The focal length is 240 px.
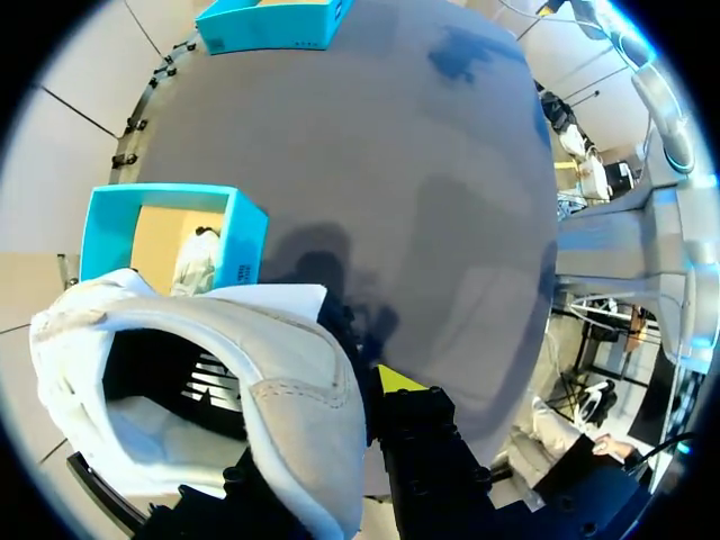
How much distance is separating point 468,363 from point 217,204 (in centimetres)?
50.5

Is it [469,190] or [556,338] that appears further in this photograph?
[556,338]

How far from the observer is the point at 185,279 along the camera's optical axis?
25.8 cm

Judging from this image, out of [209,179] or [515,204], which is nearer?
[209,179]

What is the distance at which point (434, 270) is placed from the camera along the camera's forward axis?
39.1 cm

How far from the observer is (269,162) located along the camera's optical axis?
1.131ft

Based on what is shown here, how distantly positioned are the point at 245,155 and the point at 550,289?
711 mm

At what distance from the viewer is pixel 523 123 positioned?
1.370 ft

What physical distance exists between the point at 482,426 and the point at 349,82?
812 millimetres

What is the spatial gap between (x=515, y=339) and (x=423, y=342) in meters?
0.236

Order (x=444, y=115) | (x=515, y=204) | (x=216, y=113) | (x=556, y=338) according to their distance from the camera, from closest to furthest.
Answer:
(x=216, y=113) → (x=444, y=115) → (x=515, y=204) → (x=556, y=338)

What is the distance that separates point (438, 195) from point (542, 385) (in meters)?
2.050

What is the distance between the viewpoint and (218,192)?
20.8 cm

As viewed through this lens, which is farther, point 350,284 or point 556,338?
point 556,338

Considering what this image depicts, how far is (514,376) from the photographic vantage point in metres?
0.434

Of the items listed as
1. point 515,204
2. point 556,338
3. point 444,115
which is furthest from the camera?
point 556,338

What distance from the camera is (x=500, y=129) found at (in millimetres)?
405

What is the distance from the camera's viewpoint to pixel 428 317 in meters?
0.393

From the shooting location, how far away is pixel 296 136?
34.9 centimetres

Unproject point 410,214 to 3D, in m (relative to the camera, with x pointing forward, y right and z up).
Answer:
(0.381, 0.086, 0.102)

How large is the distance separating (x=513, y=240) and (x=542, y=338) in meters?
0.266

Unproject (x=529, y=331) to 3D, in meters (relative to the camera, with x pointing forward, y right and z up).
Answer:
(0.433, 0.393, -0.128)

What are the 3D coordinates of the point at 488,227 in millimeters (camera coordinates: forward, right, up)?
(404, 252, 92)
